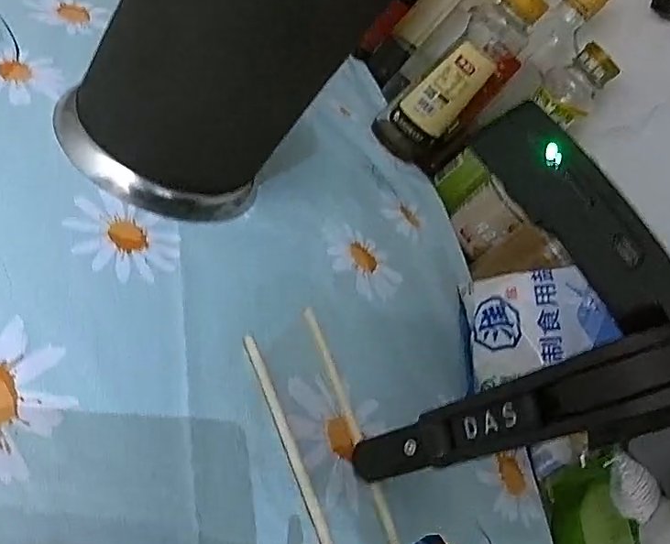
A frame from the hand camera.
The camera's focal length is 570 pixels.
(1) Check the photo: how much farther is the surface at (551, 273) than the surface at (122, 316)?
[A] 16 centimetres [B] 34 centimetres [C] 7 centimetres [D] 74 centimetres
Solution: [A] 16 centimetres
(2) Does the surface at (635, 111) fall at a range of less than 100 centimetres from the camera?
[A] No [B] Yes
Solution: [B] Yes
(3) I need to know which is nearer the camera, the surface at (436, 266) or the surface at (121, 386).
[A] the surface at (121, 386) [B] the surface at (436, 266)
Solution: [A] the surface at (121, 386)
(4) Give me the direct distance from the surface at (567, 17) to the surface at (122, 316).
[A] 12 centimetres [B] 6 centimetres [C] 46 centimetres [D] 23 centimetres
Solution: [C] 46 centimetres
